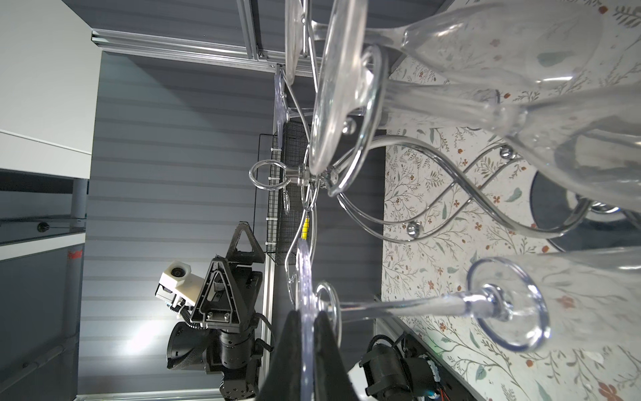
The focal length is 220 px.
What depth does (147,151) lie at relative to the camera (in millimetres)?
715

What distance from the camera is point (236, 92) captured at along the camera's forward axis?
759 mm

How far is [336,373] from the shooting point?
6.4 cm

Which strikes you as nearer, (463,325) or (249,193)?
(463,325)

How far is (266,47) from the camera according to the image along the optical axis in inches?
28.28

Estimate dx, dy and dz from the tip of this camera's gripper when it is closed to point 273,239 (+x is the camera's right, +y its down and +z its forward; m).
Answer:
(-0.114, 0.083, 0.636)

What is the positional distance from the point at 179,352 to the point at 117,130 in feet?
2.256

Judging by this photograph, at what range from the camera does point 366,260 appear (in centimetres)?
80.0

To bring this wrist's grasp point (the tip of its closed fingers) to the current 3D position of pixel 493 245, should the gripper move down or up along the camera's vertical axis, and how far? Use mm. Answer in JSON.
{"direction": "down", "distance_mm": 26}

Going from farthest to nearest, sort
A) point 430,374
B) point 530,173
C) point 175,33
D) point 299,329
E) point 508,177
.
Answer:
point 175,33 → point 430,374 → point 508,177 → point 530,173 → point 299,329

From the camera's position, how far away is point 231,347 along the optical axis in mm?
347

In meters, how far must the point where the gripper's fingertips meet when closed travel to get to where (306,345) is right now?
0.021

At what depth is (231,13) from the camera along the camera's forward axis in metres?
0.598

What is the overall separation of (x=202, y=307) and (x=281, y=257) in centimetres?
46.7

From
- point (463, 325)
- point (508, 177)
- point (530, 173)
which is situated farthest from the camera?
point (463, 325)

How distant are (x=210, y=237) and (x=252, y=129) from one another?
1.192 feet

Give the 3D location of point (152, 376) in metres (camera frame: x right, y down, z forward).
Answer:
(-0.484, 0.526, 0.695)

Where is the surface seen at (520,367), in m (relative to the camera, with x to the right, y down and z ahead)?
(0.299, 0.226, 0.316)

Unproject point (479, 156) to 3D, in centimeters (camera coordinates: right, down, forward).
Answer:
(29.8, -6.3, 38.9)

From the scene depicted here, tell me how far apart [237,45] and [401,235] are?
0.748 meters

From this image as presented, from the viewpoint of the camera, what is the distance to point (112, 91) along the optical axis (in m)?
0.708

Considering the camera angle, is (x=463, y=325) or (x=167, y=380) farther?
(x=167, y=380)

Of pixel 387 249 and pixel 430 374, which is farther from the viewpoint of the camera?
pixel 387 249

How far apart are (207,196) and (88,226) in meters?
0.357

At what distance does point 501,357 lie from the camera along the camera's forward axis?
1.125ft

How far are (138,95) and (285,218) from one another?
59.7 cm

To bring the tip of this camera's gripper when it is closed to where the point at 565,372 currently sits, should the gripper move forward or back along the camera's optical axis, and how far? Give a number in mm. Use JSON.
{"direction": "forward", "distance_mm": 173}
